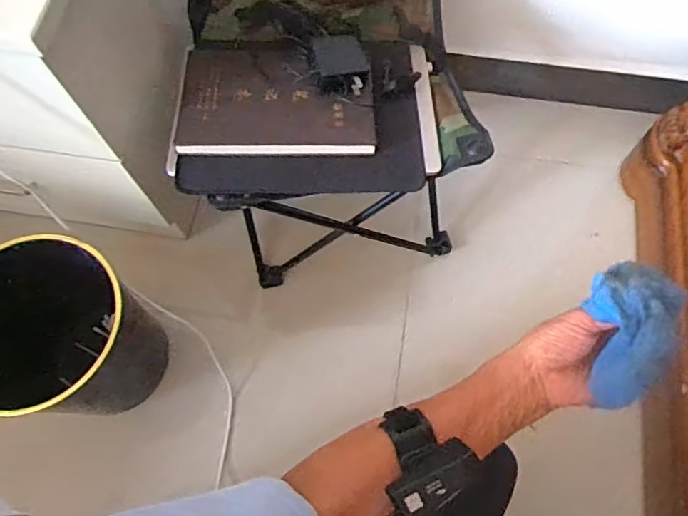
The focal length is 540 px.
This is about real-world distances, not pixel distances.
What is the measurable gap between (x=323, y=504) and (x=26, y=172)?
63.0cm

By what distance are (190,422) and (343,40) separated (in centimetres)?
68.6

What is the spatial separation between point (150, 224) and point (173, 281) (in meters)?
0.138

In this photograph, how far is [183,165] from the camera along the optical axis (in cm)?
64.2

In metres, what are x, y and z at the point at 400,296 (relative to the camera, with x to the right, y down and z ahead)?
(0.094, 0.064, 0.906)

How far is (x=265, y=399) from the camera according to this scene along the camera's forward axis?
87.4 centimetres

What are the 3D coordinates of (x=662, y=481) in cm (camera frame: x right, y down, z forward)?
(44.0, 30.8, 74.3)

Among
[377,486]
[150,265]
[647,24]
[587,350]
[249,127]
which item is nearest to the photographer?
[377,486]

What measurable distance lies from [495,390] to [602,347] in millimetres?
100

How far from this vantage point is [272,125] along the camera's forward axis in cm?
65.3

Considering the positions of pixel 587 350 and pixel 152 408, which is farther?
pixel 152 408

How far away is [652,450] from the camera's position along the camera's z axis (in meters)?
0.774

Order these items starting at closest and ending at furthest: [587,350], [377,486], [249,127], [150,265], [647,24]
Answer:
1. [377,486]
2. [587,350]
3. [249,127]
4. [647,24]
5. [150,265]

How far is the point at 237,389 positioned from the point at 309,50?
52.4 centimetres

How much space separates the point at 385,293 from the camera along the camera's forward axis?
0.908 m

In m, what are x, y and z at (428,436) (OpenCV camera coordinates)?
(0.069, 0.147, 0.444)

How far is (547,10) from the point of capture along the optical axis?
2.844 ft

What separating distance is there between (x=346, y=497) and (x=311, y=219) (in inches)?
16.11

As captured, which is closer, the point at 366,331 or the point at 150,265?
the point at 366,331

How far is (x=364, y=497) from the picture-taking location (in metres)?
0.423

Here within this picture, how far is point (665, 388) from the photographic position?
759 mm

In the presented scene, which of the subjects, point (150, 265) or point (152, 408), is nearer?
point (152, 408)

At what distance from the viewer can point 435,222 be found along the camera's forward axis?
92.0 cm
